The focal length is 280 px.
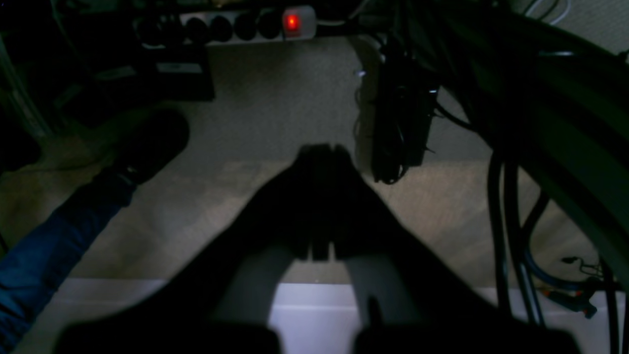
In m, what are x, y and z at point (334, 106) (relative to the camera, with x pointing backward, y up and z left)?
(-0.702, 0.179, -0.052)

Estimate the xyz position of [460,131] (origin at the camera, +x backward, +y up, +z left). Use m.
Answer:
(-0.757, 0.127, -0.404)

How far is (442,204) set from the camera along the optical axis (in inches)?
35.70

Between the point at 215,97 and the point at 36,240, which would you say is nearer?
the point at 36,240

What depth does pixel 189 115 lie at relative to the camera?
0.733 meters

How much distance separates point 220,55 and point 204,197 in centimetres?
46.1

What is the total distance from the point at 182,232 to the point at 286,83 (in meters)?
0.693

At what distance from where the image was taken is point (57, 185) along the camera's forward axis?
89.1cm

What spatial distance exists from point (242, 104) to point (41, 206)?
0.858 metres

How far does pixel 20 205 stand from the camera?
960mm

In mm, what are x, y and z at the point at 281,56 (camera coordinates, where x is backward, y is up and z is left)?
(-637, 279, 76)

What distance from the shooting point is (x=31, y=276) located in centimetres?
47.8

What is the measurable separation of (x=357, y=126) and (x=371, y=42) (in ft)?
0.658

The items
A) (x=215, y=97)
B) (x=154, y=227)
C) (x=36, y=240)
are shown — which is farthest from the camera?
(x=154, y=227)

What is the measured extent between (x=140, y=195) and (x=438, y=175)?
3.166 ft

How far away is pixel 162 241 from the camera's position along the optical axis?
105.6cm

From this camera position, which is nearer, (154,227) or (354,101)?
(354,101)

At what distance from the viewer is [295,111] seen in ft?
2.343

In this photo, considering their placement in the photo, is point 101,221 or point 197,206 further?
point 197,206

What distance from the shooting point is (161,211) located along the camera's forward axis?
3.136 ft

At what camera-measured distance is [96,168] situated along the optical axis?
2.745 feet

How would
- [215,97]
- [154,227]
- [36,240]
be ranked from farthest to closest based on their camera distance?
[154,227] > [215,97] > [36,240]

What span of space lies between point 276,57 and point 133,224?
0.817 m
